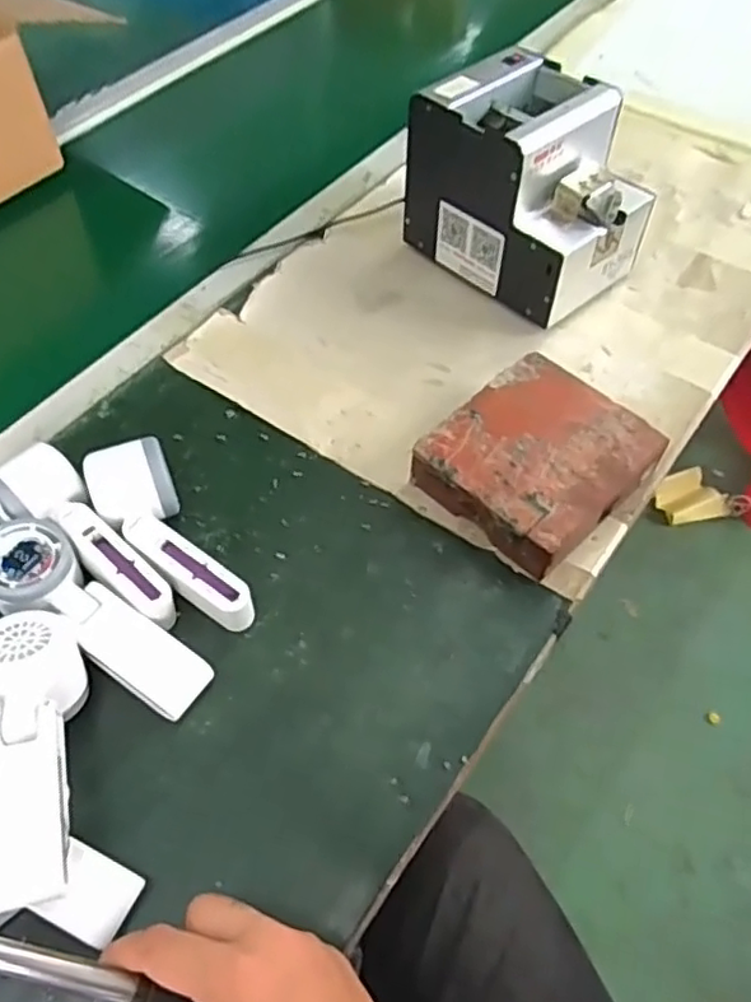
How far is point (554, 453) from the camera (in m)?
0.54
